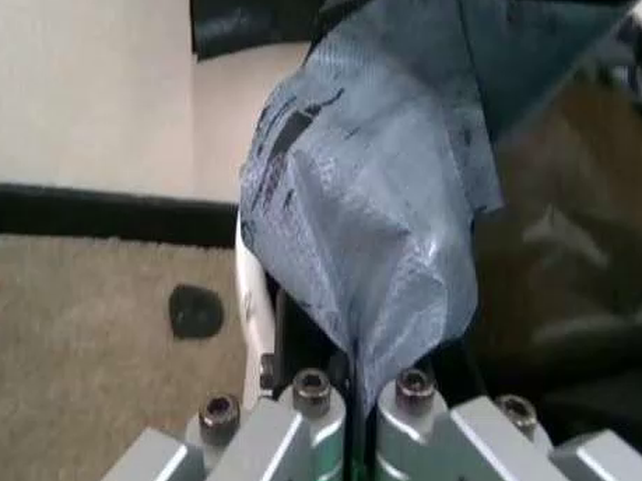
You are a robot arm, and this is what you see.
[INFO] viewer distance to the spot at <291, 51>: 459 millimetres
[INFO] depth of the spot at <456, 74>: 115 millimetres
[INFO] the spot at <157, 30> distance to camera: 419 millimetres
